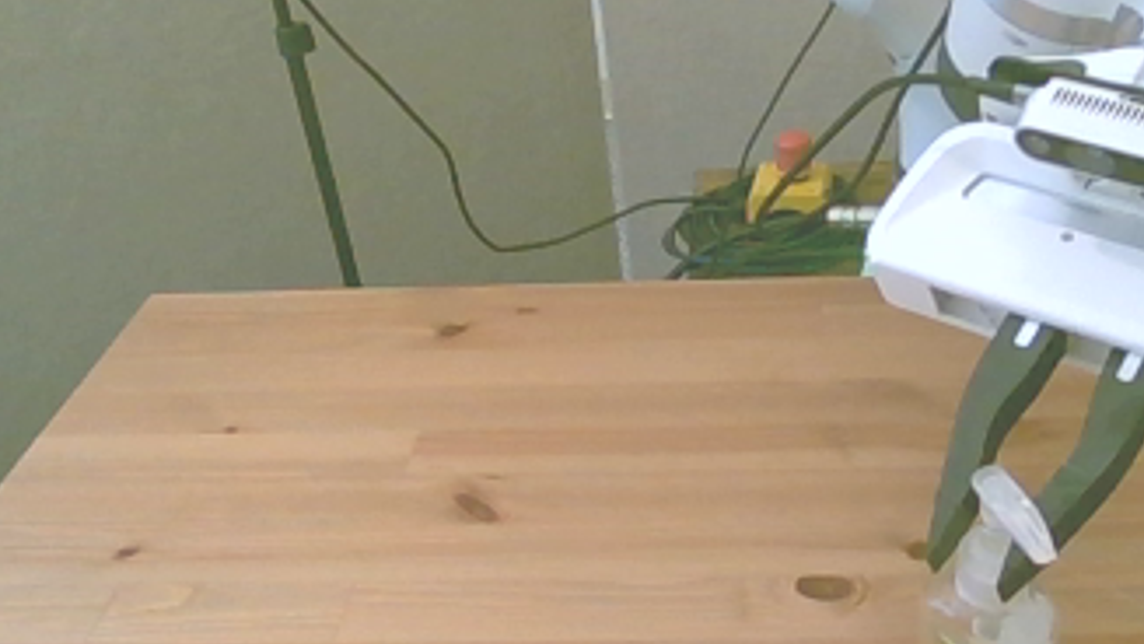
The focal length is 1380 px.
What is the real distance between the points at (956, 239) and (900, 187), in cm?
3.6
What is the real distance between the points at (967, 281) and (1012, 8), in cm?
13.0
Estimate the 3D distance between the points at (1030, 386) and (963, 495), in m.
0.052
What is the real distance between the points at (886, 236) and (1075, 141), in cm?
8.2
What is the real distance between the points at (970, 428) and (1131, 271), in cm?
8.4
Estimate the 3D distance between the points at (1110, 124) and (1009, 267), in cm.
6.7
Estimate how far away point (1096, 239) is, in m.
0.522
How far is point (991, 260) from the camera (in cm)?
53.1
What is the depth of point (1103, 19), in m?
0.565
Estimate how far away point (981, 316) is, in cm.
55.4
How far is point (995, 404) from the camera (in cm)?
50.6
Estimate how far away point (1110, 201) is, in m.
0.529
